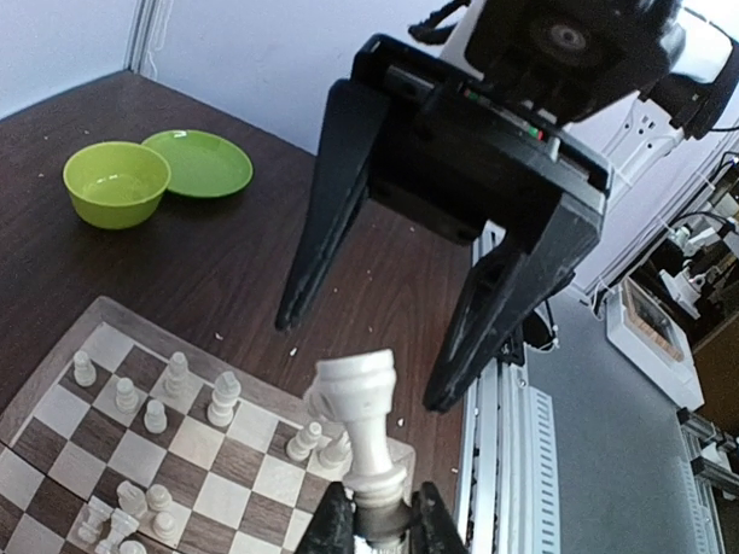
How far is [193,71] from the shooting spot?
64.6 centimetres

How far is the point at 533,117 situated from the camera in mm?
132

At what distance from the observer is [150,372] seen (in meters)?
0.258

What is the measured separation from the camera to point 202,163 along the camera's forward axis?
0.486 m

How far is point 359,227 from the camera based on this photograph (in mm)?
543

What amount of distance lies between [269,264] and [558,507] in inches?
15.81

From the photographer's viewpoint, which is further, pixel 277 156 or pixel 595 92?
pixel 277 156

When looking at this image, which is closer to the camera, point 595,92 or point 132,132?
point 595,92

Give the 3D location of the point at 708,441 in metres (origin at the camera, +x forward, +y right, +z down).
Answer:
(0.574, 0.681, 0.324)

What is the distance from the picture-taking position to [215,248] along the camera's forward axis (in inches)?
15.93

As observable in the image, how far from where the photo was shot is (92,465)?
19.4 cm

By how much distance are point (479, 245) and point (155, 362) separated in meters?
0.539

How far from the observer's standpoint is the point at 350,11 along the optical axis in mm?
548

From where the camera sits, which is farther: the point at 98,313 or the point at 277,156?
the point at 277,156

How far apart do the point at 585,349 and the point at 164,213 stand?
629 millimetres

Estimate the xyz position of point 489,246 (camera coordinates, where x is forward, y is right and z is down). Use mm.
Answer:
(680, 207, -53)

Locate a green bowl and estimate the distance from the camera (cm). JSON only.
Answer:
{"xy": [116, 182], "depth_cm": 37.7}

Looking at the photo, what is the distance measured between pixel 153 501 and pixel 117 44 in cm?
75.2
